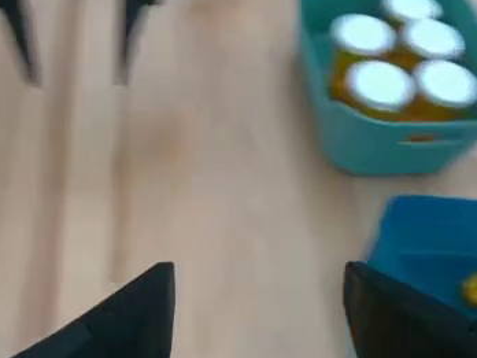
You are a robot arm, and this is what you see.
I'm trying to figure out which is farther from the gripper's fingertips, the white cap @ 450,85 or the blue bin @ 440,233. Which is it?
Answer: white cap
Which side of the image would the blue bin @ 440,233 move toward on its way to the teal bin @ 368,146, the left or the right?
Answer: left
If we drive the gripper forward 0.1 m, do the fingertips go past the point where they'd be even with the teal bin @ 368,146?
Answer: Nope
